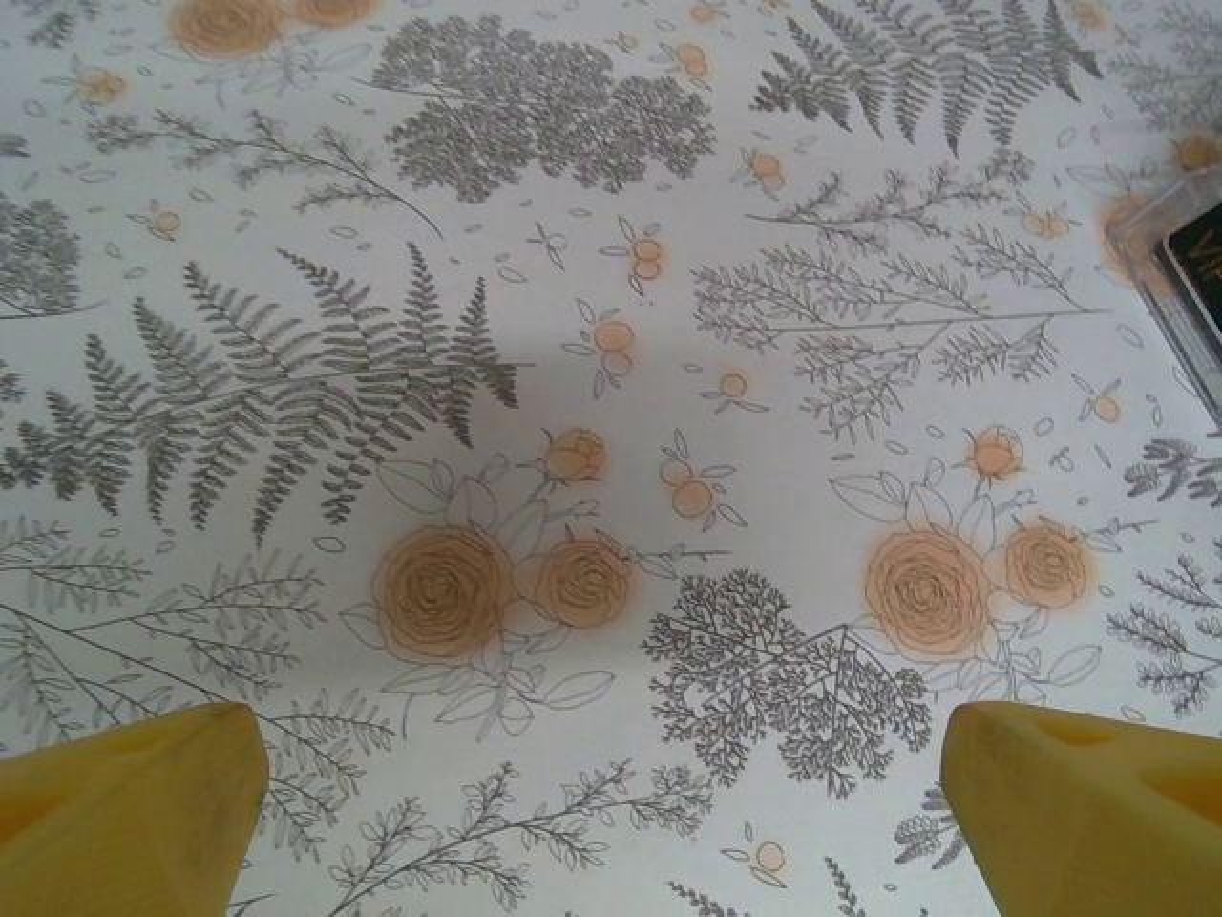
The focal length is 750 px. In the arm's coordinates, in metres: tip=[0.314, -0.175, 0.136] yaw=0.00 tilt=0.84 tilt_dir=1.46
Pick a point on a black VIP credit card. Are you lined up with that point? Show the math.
Black VIP credit card: pixel (1190, 253)
Spot straight below the gripper: (580, 748)
Offset right in the image ≈ 0.218 m
Offset up in the image ≈ 0.162 m
Image right, in the arm's axes = (cos(yaw), sin(yaw)) = (cos(0.00), sin(0.00)) = (1.000, 0.000)
Image up, in the arm's axes = (-sin(yaw), cos(yaw)) = (0.000, 1.000)
Move = offset right × image right + offset up × image up = 0.218 × (1.000, 0.000) + 0.162 × (0.000, 1.000) = (0.218, 0.162) m
Target = tip + move = (0.314, -0.175) + (0.218, 0.162) = (0.532, -0.013) m
Distance to move = √(0.218² + 0.162²) = 0.272 m
Lined up (within 0.02 m)? 0.272 ≥ 0.02, so no
